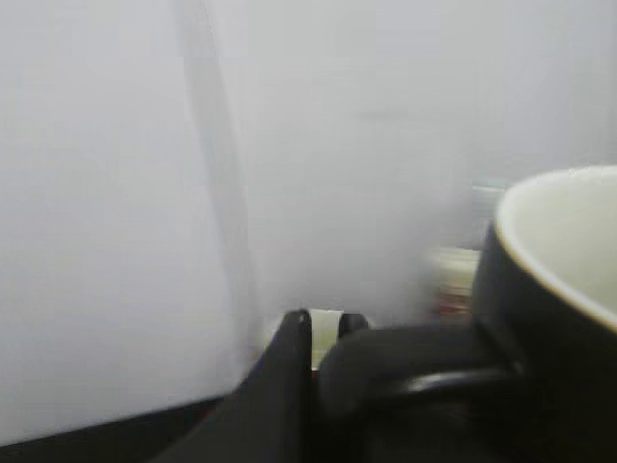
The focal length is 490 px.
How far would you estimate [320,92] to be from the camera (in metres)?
0.380

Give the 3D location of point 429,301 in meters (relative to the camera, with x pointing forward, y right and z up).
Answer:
(0.456, 0.112, -0.064)

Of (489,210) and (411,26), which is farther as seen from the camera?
(489,210)

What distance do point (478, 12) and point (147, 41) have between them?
0.842 feet

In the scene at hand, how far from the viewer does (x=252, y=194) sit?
38.9cm

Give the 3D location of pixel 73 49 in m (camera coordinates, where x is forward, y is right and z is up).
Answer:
(0.329, -0.156, 0.121)

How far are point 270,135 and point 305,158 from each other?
0.034 meters

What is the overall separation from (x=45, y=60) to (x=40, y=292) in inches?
6.46

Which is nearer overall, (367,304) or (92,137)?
(92,137)

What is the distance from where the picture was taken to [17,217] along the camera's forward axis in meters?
0.350

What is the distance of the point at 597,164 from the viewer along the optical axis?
1.519 feet

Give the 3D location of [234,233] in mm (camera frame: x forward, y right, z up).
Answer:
(394, -59, -1)

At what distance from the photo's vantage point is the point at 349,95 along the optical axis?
387mm

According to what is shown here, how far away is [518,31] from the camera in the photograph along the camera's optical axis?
0.408 meters

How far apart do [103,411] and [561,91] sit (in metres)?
0.470

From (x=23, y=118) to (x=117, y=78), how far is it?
0.067m

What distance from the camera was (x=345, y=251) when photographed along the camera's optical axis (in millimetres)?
423

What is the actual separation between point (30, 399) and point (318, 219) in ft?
0.853

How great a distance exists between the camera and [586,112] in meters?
0.445

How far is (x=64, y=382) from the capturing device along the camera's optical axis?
1.274 feet
